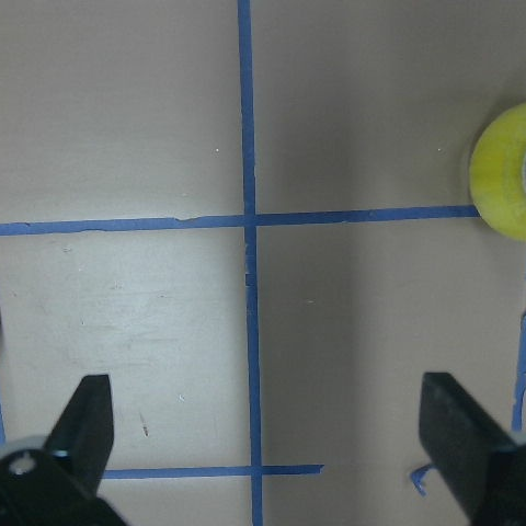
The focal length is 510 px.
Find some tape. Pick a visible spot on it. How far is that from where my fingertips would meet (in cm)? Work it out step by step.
Where the fingertips would meet: pixel (265, 385), depth ≈ 15.9 cm
Tape: pixel (516, 181), depth ≈ 35.8 cm
Ahead = object depth - fingertip depth = 35.8 - 15.9 = 19.9 cm
Right of the fingertips ≈ 19.0 cm
Down from the fingertips ≈ -9.5 cm
Total distance = √(ahead² + right² + down²) = √(19.9² + 19.0² + (-9.5)²) = 29.1 cm
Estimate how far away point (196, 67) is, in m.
0.40
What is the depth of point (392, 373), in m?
0.46
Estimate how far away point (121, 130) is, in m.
0.41
